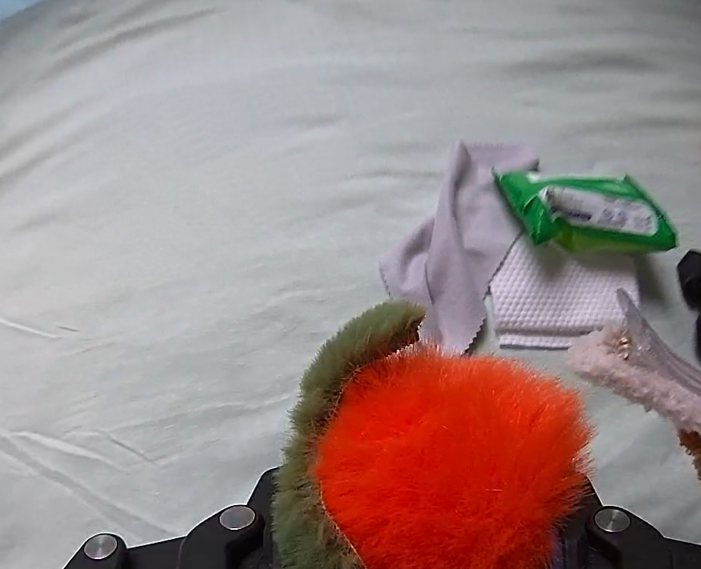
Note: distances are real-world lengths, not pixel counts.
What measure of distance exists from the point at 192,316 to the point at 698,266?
1.028 feet

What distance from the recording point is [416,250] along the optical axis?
0.863ft

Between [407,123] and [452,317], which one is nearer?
[452,317]

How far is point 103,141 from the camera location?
0.31 meters

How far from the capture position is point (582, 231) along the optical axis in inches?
9.38

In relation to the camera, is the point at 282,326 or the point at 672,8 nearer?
the point at 282,326

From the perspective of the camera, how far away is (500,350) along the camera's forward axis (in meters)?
0.24

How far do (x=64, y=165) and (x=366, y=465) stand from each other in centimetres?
34.5

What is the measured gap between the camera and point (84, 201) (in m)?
0.29

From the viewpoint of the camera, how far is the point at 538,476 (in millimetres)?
67

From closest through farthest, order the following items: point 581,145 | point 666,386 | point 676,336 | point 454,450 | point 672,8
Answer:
1. point 454,450
2. point 666,386
3. point 676,336
4. point 581,145
5. point 672,8

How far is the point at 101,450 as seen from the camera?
22.3 cm

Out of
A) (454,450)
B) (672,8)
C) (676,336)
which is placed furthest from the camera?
(672,8)

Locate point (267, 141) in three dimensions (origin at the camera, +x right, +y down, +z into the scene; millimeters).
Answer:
(-56, -94, 302)

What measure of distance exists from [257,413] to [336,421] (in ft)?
0.54

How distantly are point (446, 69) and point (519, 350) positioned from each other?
0.713 ft

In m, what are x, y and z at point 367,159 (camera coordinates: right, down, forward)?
(0.009, -0.078, 0.293)

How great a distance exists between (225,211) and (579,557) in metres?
0.26

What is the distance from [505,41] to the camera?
344 millimetres

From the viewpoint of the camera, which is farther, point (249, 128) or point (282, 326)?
point (249, 128)

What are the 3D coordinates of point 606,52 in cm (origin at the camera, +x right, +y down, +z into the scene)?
(21.6, -21.3, 34.2)

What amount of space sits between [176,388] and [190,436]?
2.7 centimetres

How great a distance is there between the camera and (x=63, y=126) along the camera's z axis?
324 mm
